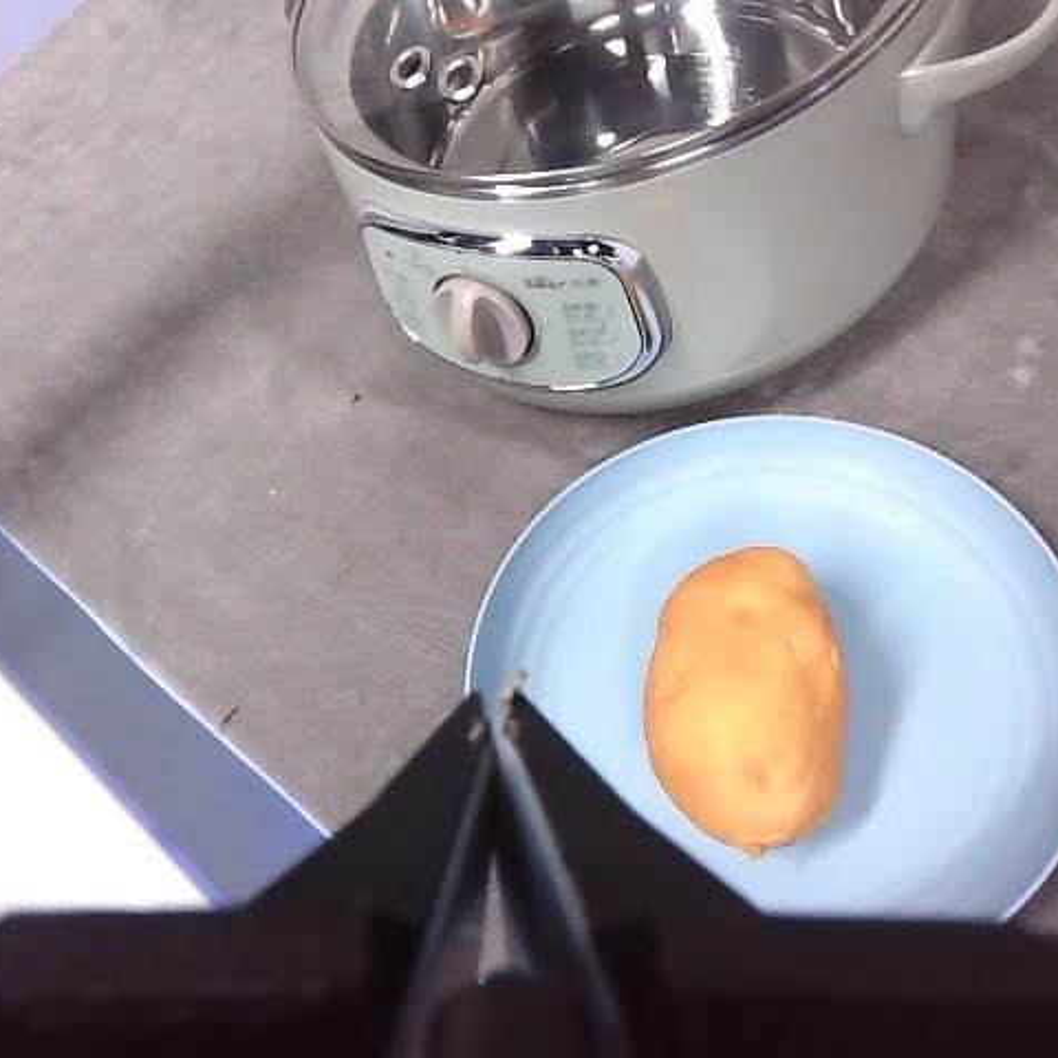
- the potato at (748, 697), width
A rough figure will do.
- 59 millimeters.
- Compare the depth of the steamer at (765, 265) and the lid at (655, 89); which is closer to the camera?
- The steamer.
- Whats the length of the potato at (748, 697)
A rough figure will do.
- 93 millimeters.
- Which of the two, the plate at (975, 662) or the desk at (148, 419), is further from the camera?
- The desk.
